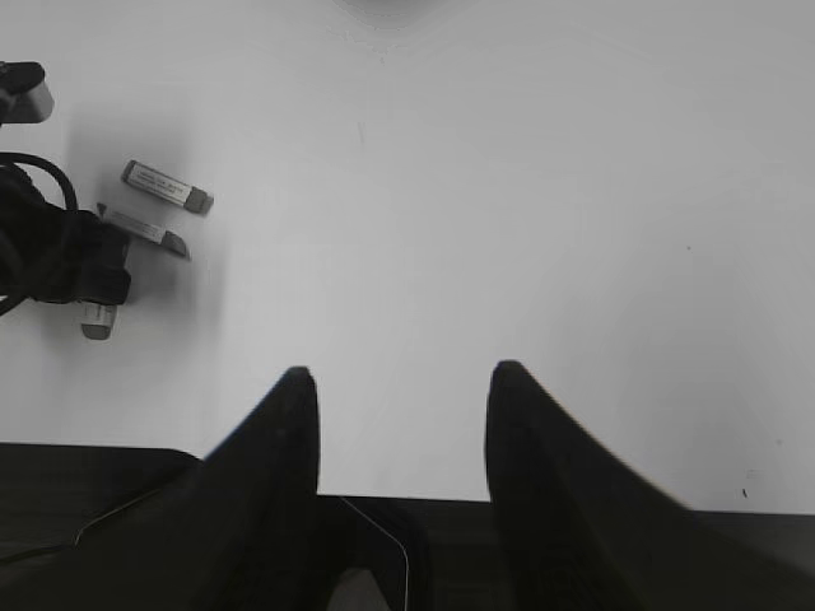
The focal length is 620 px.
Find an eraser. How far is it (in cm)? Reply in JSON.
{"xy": [136, 175], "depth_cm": 42.5}
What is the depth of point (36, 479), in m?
1.06
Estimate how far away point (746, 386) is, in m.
0.39
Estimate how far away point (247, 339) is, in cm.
41.1
